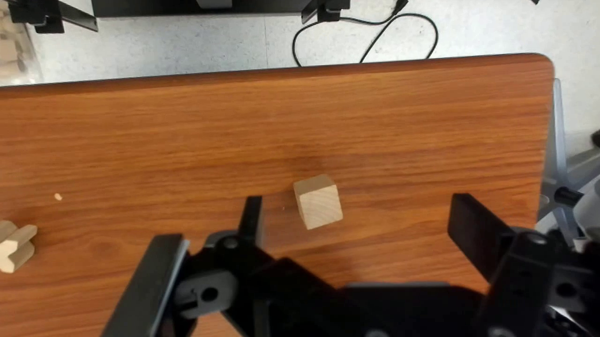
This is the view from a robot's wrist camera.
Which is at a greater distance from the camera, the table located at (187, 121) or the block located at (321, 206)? the table
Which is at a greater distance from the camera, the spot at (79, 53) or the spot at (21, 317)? the spot at (79, 53)
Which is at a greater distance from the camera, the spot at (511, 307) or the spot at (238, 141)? the spot at (238, 141)
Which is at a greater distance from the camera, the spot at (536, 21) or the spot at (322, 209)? the spot at (536, 21)
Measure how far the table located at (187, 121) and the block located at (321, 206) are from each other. 4.7 in
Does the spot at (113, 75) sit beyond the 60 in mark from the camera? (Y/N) N
